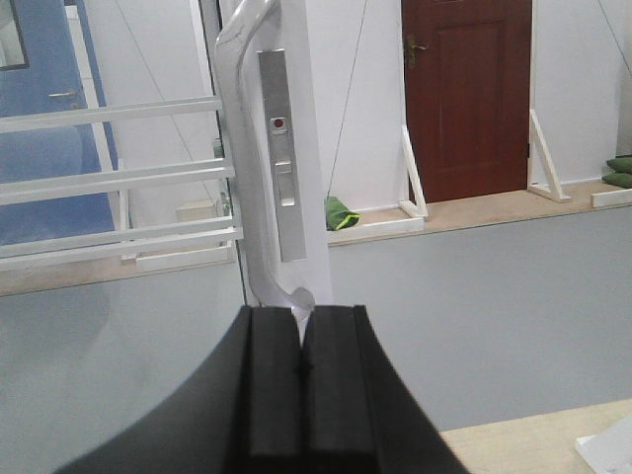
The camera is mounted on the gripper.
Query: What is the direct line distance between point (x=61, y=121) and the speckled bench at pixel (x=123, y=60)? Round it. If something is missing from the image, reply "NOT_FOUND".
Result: NOT_FOUND
Query: What distance is the handle at pixel (x=236, y=149) from the camera at? Round it. If something is missing from the image, reply "NOT_FOUND".
Result: Approx. 0.4 m.
Query: Looking at this photo, what's the depth of point (x=447, y=340)? Round it.
Result: Approx. 1.8 m.
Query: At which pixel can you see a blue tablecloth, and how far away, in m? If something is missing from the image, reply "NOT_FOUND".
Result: NOT_FOUND
Query: How far does point (x=467, y=400) lie from the point of view of this shot? Round it.
Result: Approx. 1.5 m.
